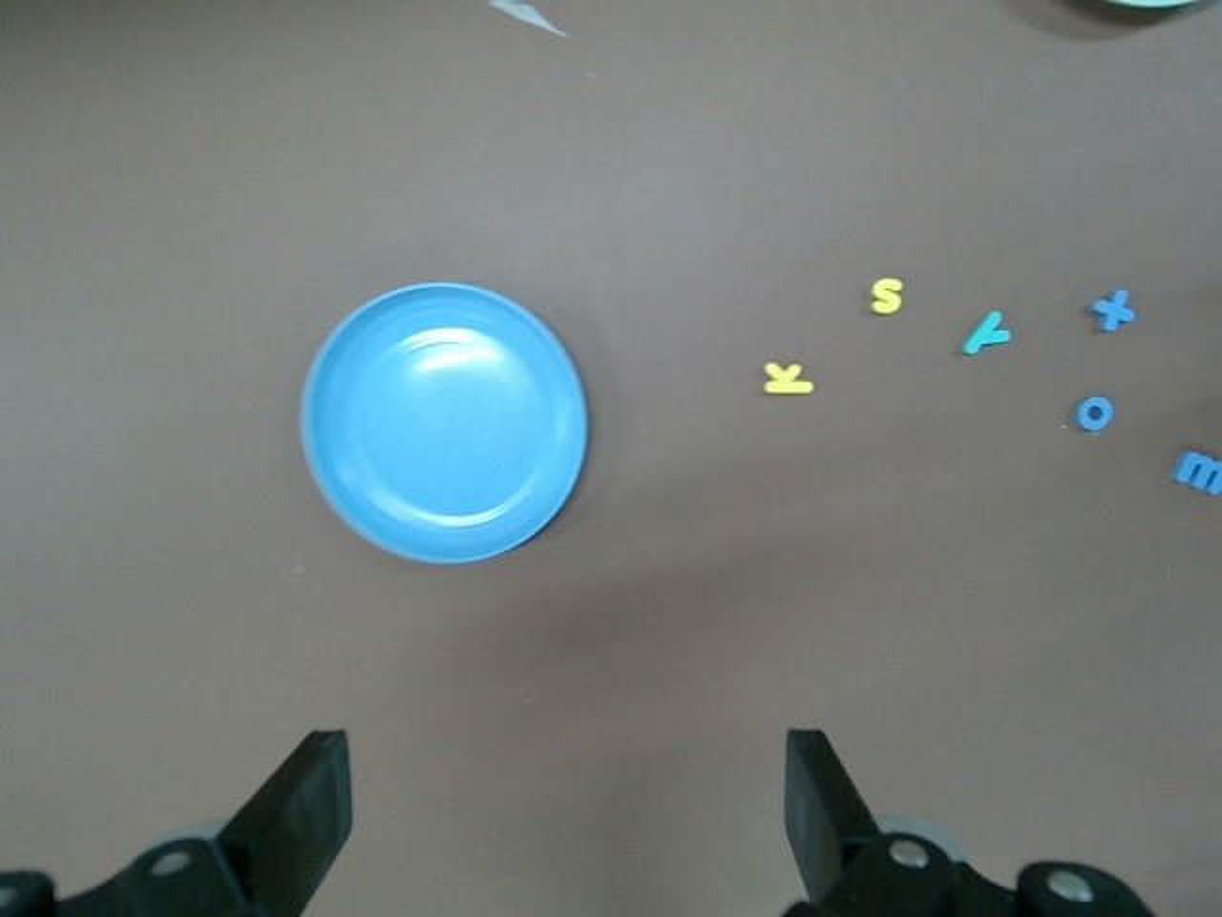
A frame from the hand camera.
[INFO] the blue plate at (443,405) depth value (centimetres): 53.3
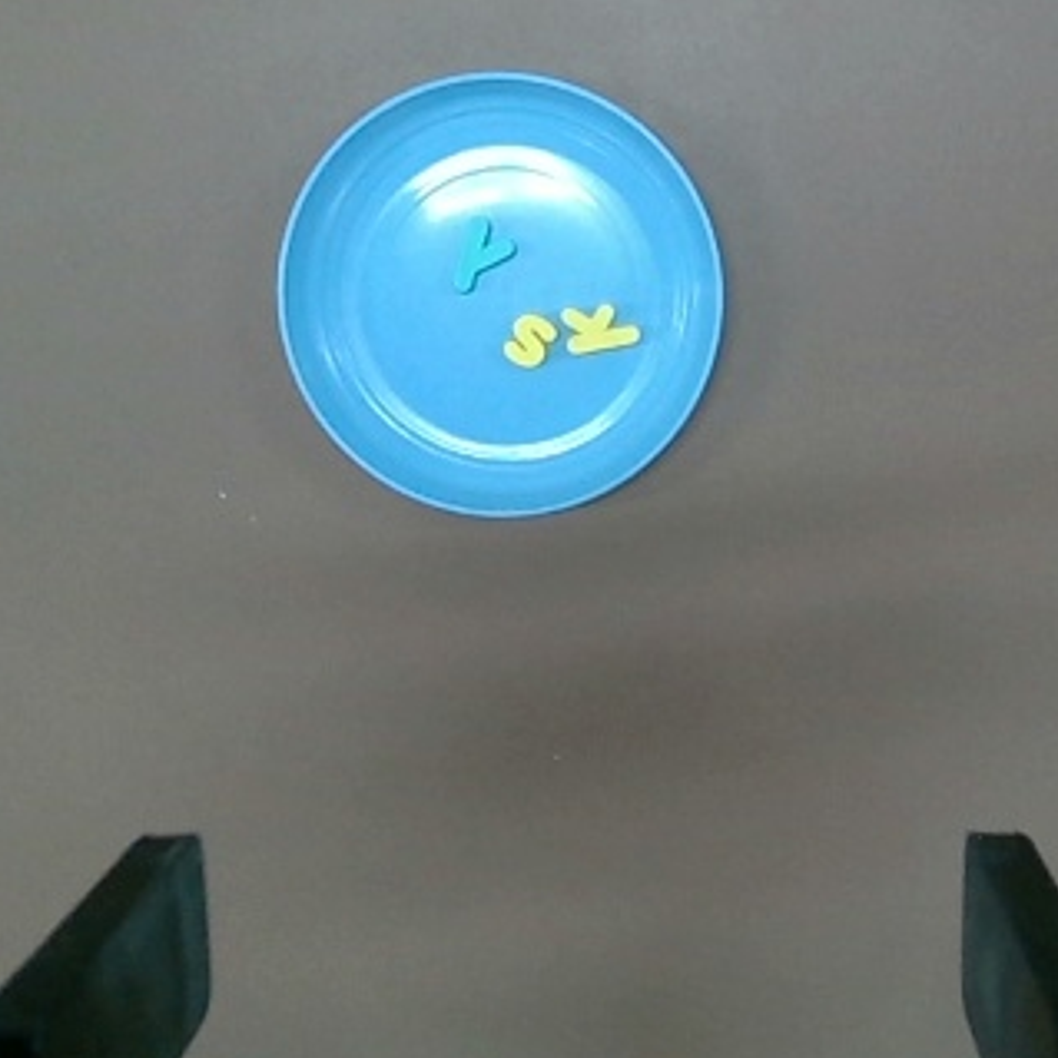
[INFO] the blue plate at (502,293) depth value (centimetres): 58.6
